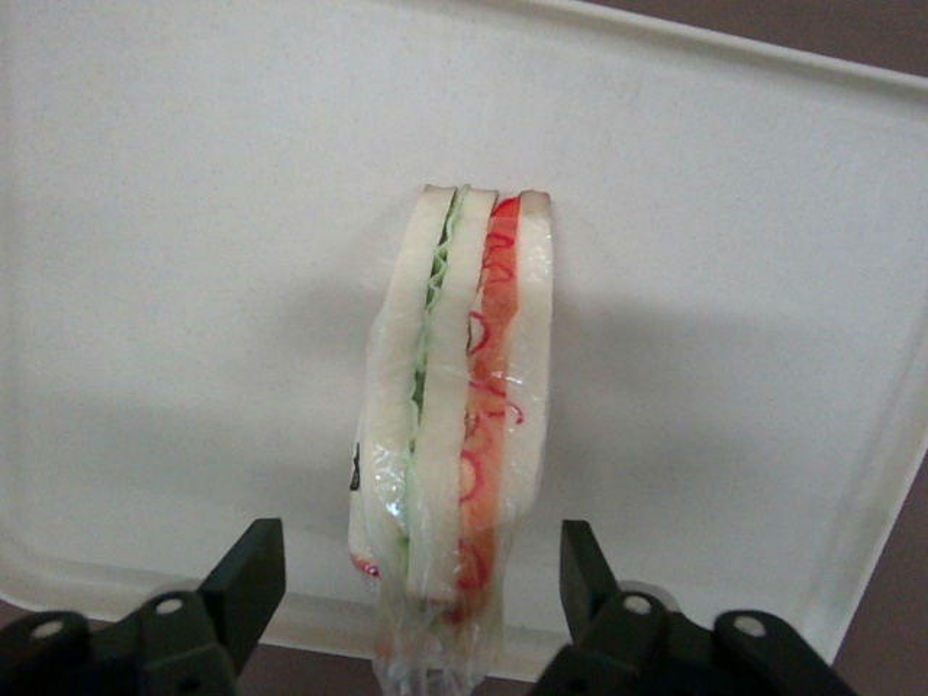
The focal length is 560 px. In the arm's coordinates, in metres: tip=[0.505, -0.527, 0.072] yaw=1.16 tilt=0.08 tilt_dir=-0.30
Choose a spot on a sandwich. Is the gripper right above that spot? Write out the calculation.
Sandwich: at (457, 421)
Going straight down, the gripper lands at: (426, 535)
Error right in the image: about 0.010 m
Error up in the image: about 0.036 m
Image right, in the arm's axes = (cos(yaw), sin(yaw)) = (cos(1.16), sin(1.16)) = (0.399, 0.917)
Image up, in the arm's axes = (-sin(yaw), cos(yaw)) = (-0.917, 0.399)
Move = error right * image right + error up * image up = 0.010 * (0.399, 0.917) + 0.036 * (-0.917, 0.399) = (-0.029, 0.024) m
Target = tip + move = (0.505, -0.527) + (-0.029, 0.024) = (0.476, -0.503) m
Length of the move = sqrt((-0.029)^2 + 0.024^2) = 0.038 m
Lined up (within 0.02 m)? 0.038 >= 0.02, so no
